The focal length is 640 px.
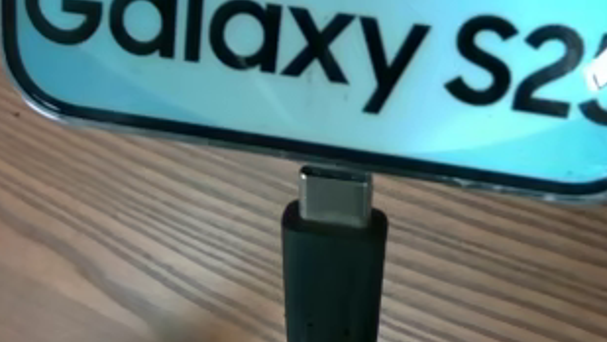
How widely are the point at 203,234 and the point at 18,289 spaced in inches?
6.47

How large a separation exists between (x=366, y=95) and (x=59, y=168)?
1.146 feet

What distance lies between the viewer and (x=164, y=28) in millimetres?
66

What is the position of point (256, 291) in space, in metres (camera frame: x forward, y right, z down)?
(0.320, -0.023, 0.060)

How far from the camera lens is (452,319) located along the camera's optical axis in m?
0.27

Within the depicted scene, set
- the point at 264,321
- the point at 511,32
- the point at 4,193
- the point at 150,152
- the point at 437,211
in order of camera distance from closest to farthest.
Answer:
the point at 511,32
the point at 437,211
the point at 264,321
the point at 150,152
the point at 4,193

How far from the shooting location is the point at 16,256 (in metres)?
0.41

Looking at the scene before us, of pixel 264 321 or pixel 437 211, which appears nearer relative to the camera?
pixel 437 211

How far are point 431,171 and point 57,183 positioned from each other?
13.97 inches

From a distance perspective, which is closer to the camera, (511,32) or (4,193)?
(511,32)

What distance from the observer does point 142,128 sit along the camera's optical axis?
0.228ft

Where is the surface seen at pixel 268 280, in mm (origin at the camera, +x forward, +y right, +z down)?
(315, -17, 53)

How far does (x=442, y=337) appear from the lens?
27.2 centimetres

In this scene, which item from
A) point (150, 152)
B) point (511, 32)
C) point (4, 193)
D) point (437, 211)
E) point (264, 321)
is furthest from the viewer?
point (4, 193)

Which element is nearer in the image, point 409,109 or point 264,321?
point 409,109

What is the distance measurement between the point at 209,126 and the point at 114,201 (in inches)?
12.16

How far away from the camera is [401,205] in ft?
0.89

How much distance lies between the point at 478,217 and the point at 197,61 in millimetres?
208

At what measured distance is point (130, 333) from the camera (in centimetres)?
37.2

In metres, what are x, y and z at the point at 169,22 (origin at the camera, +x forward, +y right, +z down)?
(0.066, -0.014, -0.015)

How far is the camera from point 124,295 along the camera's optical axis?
370 millimetres

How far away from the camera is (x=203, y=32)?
0.215 ft
